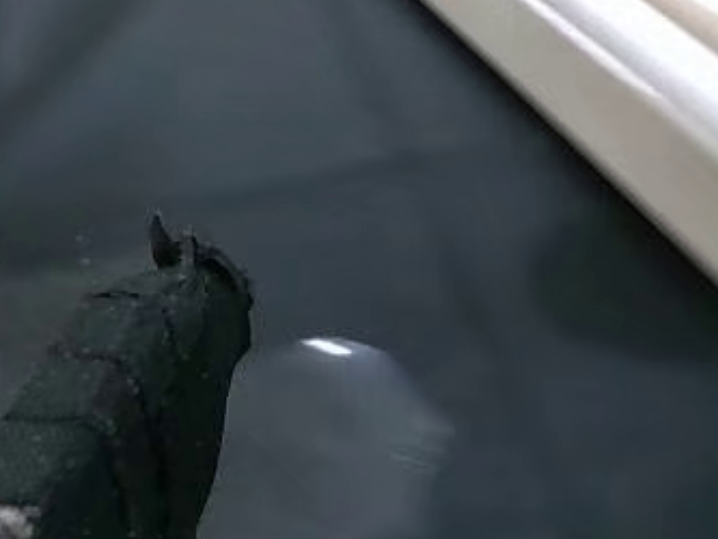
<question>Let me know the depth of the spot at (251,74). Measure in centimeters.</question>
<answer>33.0 centimeters</answer>
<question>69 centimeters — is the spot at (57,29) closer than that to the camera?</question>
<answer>yes</answer>
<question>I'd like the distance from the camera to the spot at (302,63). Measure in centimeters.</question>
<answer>33.3 centimeters</answer>
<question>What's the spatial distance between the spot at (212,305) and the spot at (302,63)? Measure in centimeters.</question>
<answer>25.2 centimeters</answer>
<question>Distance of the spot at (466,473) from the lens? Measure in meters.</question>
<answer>0.201 meters</answer>
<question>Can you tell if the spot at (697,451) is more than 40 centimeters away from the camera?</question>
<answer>no</answer>
